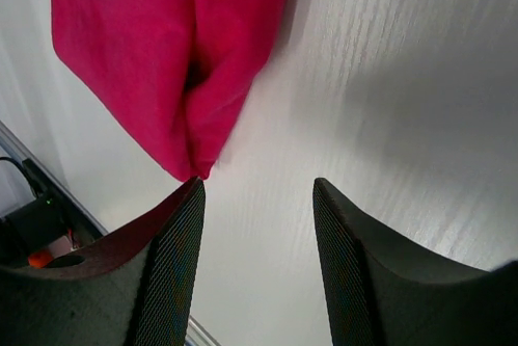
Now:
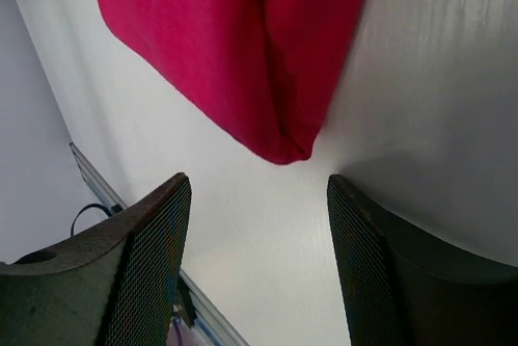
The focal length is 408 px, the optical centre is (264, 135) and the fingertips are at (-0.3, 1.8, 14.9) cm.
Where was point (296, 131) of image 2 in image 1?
[200, 165]
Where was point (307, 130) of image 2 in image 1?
[207, 164]
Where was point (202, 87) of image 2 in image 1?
[145, 141]
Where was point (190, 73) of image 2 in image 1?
[135, 127]
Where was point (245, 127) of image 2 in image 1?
[171, 168]
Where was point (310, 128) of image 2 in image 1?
[209, 163]
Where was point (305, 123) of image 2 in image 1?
[206, 161]
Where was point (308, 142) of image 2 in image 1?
[207, 170]
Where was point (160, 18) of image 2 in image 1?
[114, 87]
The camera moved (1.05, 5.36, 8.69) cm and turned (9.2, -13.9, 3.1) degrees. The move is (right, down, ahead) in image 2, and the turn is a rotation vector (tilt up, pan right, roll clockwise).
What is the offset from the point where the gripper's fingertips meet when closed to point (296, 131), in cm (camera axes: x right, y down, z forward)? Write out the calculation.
Match in image 1: (200, 165)
Lens distortion: small
Corrected for the turn = (200, 165) rotated by (-9.2, 13.9, -3.1) degrees = (303, 233)
Parallax in y = 233 − 131 = 102 px
Pixels from centre = 233 − 135 = 98 px
Depth = (focal length × move down − pixels from centre × move ahead) / parallax = (408 × 5.36 − 98 × 8.69) / 102 = (2186.88 − 851.62) / 102 = 1335.26 / 102 = 13.1 cm
Right of the camera = (x − centre x) × depth / focal length = (296 − 264) × 13.1 / 408 = 1.0 cm
Down from the camera = (y − centre y) × depth / focal length = (131 − 135) × 13.1 / 408 = -0.1 cm
From the fingertips = (right, down, depth) − fingertips = (1.0, -0.1, 13.1) − (-0.3, 1.8, 14.9) = (1.3, -1.9, -1.8) cm
Between the fingers? no
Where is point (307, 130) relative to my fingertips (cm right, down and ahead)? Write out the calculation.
Match in image 1: (207, 164)
Lens distortion: small
Corrected for the turn = (207, 164) rotated by (-9.2, 13.9, -3.1) degrees = (310, 232)
Parallax in y = 232 − 130 = 102 px
Pixels from centre = 232 − 135 = 97 px
Depth = (focal length × move down − pixels from centre × move ahead) / parallax = (408 × 5.36 − 97 × 8.69) / 102 = (2186.88 − 842.93) / 102 = 1343.95 / 102 = 13.2 cm
Right of the camera = (x − centre x) × depth / focal length = (307 − 264) × 13.2 / 408 = 1.4 cm
Down from the camera = (y − centre y) × depth / focal length = (130 − 135) × 13.2 / 408 = -0.2 cm
From the fingertips = (right, down, depth) − fingertips = (1.4, -0.2, 13.2) − (-0.3, 1.8, 14.9) = (1.7, -2.0, -1.7) cm
Between the fingers? no
